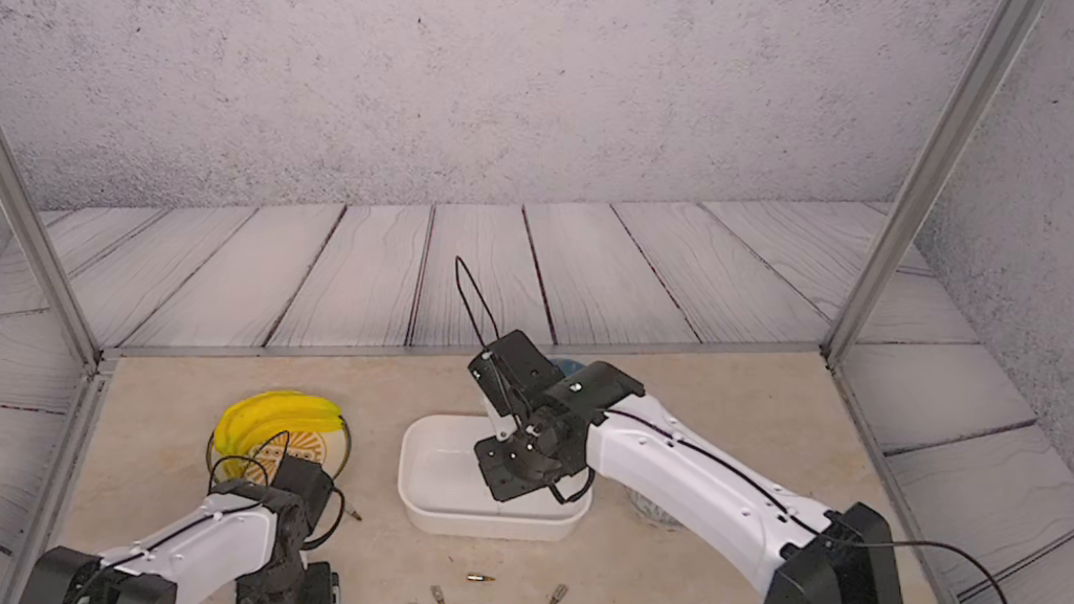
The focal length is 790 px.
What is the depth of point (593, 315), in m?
1.23
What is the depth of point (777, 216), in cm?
109.6
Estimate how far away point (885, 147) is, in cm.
101.1
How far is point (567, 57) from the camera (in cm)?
92.9
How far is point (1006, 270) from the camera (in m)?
0.92
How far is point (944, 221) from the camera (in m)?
1.02
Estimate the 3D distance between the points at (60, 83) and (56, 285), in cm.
30.4
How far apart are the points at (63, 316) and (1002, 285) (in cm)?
124.1
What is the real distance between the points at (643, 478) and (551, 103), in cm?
56.5
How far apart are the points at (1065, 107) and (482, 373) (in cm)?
68.5
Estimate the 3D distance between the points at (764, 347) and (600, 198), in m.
0.41
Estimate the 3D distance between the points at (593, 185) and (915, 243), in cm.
45.1
